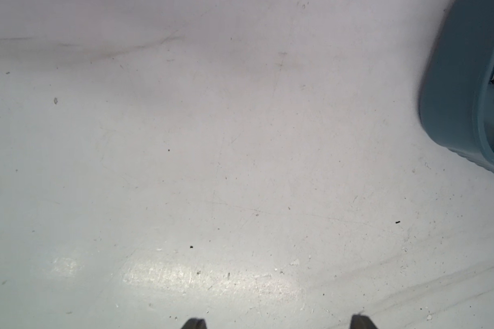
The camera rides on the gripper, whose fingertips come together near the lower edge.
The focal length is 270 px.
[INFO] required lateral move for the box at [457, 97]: right
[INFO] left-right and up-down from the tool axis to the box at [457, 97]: right by 149 millimeters, up by 40 millimeters
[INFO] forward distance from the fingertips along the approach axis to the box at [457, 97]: 151 millimeters
